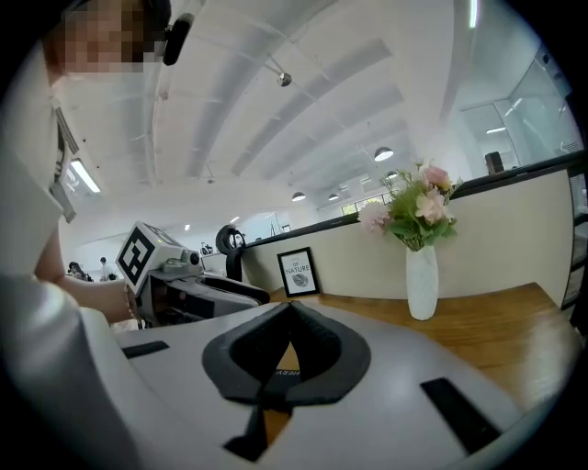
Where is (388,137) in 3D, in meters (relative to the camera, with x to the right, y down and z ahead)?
(2.946, -2.952, 3.298)

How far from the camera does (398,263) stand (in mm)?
347

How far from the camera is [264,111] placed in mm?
2369

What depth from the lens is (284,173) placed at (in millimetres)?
4905

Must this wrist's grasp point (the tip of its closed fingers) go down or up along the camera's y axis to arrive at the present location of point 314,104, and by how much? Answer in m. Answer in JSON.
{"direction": "up", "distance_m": 2.879}

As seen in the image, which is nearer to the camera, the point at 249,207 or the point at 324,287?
the point at 324,287

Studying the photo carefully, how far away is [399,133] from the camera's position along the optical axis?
121.45 inches

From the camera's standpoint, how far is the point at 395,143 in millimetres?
3392

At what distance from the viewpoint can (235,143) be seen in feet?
10.003

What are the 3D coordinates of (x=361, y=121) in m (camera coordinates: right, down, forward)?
(1.805, -2.923, 2.861)

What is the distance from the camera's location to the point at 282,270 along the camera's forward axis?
615mm

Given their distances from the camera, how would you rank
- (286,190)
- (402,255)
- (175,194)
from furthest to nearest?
(286,190) > (175,194) > (402,255)

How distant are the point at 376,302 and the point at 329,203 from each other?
18.479 ft

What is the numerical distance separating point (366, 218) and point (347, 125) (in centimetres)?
414.6

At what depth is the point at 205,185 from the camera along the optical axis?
3.978 meters

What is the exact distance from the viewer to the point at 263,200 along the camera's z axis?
5.101m

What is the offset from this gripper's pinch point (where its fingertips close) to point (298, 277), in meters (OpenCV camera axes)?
(0.030, 0.145, 0.484)

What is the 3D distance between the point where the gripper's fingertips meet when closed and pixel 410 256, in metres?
0.294

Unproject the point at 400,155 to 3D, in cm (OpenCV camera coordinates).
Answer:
(368.5, -264.9, 371.5)

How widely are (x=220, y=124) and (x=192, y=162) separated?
1528 mm

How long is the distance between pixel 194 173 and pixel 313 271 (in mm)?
4652

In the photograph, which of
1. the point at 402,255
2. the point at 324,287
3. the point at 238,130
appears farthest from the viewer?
the point at 238,130

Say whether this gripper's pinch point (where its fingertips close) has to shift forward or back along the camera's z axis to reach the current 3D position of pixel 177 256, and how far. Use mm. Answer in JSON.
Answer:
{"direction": "forward", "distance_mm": 48}

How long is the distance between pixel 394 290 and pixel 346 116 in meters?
4.006

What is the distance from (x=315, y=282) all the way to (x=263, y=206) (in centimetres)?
482.1

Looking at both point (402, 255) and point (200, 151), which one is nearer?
point (402, 255)
